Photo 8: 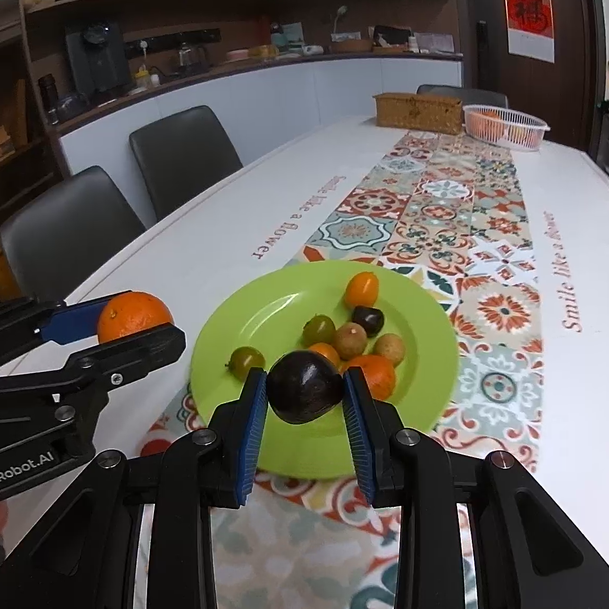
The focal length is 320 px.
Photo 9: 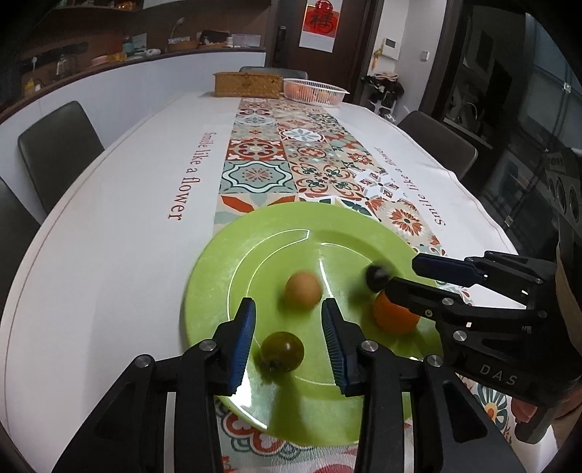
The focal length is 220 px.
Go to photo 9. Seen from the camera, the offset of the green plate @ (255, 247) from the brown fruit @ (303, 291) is 4 centimetres left, 3 centimetres up and 3 centimetres forward.
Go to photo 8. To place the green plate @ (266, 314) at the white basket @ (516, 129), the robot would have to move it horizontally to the right in the image.
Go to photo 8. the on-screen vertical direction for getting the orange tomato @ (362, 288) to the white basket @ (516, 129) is up
